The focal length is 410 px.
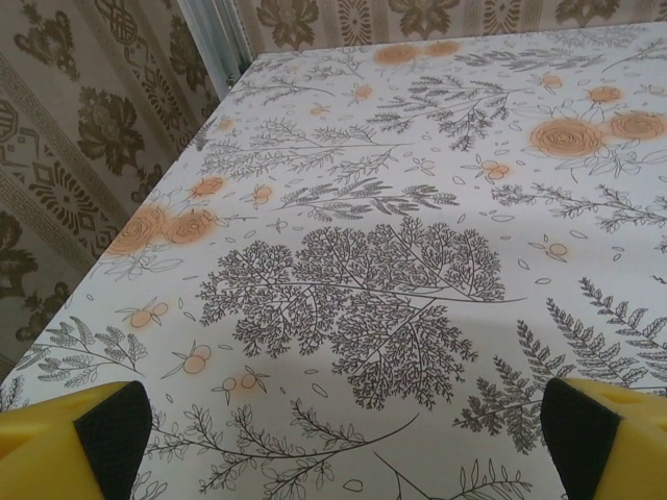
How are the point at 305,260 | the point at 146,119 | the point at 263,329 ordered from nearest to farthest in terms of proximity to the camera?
1. the point at 263,329
2. the point at 305,260
3. the point at 146,119

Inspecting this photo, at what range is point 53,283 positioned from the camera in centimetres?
29.8

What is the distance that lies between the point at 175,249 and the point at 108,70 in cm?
19.3

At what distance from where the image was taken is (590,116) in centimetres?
25.8

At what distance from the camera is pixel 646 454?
0.063m

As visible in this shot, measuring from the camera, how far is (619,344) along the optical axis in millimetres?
161

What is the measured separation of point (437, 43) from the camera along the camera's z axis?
14.39 inches

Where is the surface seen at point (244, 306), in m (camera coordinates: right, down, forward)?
(-0.048, 0.029, 0.209)

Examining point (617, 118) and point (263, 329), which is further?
point (617, 118)

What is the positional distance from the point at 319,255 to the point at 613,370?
141 millimetres

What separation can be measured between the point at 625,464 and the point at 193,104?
461 mm

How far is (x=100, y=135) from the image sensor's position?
1.078 feet

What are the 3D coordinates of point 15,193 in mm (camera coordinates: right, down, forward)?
(-216, -39, 270)

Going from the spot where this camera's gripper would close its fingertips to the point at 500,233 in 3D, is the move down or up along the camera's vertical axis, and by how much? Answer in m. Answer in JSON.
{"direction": "up", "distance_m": 0.043}

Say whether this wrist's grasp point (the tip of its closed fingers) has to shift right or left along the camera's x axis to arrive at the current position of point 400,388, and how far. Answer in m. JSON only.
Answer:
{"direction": "right", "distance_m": 0.024}

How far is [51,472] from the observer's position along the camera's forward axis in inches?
2.53

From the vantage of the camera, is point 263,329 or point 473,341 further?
point 263,329

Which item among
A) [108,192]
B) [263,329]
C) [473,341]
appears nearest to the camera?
[473,341]

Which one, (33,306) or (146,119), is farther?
(146,119)

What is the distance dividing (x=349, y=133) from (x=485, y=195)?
11.4 cm

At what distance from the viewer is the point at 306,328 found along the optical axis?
193 millimetres

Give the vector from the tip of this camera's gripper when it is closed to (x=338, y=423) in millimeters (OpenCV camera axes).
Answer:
(-1, 35, 68)

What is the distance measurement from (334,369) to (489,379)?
0.064m

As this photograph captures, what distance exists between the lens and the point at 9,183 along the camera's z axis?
0.872ft

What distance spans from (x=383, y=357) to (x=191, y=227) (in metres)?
0.153

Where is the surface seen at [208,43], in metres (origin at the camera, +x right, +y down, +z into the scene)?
(-0.138, -0.223, 0.433)

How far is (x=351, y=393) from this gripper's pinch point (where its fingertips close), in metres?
0.079
